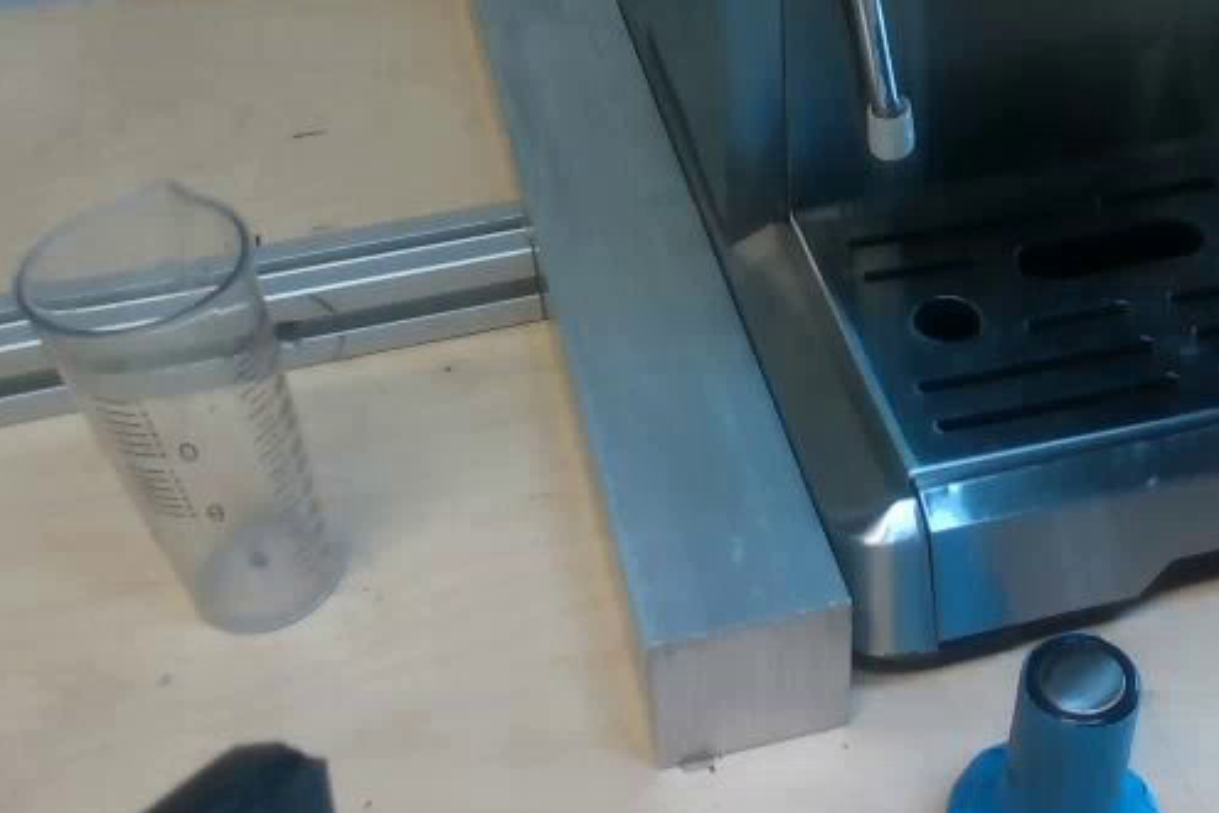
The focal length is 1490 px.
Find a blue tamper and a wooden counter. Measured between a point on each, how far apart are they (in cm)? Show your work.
Blue tamper: pixel (1060, 811), depth ≈ 32.5 cm
Wooden counter: pixel (476, 698), depth ≈ 39.2 cm
Gap across the image ≈ 14.1 cm
Depth gap = 39.2 - 32.5 = 6.7 cm
Total distance = sqrt(gap across the image^2 + depth gap^2) = sqrt(14.1^2 + 6.7^2) = 15.6 cm
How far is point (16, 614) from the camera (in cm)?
41.9
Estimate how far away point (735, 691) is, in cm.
36.0
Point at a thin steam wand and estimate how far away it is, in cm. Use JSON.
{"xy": [865, 13], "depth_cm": 39.4}
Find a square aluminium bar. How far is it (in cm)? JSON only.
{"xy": [661, 355], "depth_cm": 40.5}
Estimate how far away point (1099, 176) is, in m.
0.453
